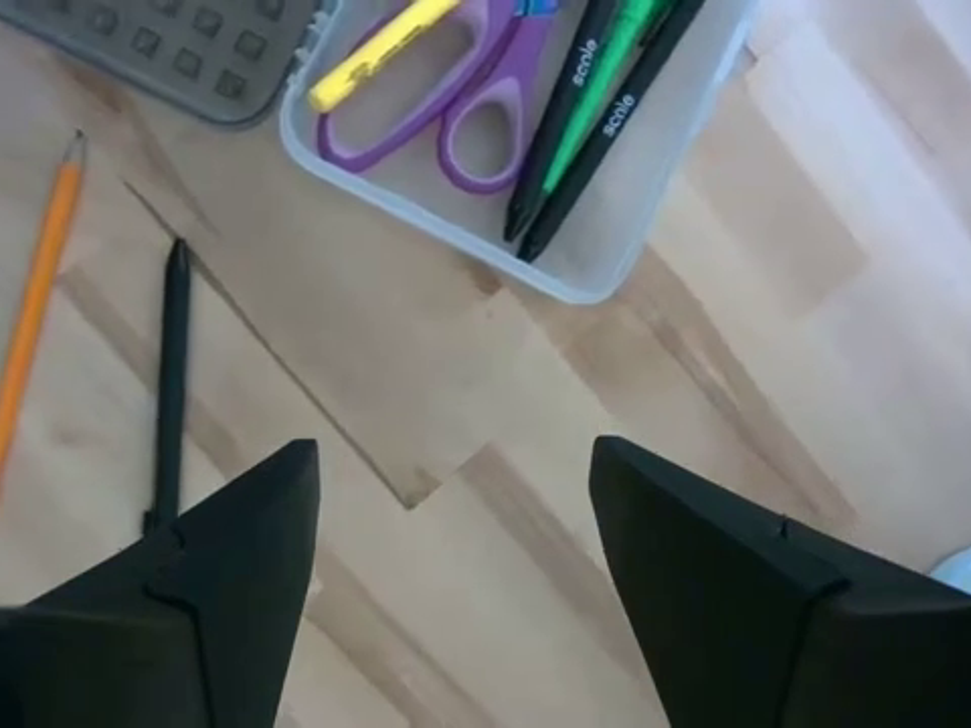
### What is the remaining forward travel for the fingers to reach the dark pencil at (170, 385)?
Around 13.4 centimetres to go.

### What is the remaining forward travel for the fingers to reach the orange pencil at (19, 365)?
Around 13.2 centimetres to go.

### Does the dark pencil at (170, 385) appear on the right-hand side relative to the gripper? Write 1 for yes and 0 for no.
0

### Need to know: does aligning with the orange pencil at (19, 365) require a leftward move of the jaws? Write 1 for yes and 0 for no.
1

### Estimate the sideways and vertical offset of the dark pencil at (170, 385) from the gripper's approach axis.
Aligning the claw with the dark pencil at (170, 385) in the tool frame takes 10.1 centimetres to the left and 3.9 centimetres down.

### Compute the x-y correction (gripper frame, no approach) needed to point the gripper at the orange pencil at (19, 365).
Move 15.7 centimetres to the left and 3.0 centimetres down.

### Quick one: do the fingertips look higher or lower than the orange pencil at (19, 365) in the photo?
In the photo, the fingertips appear lower than the orange pencil at (19, 365).

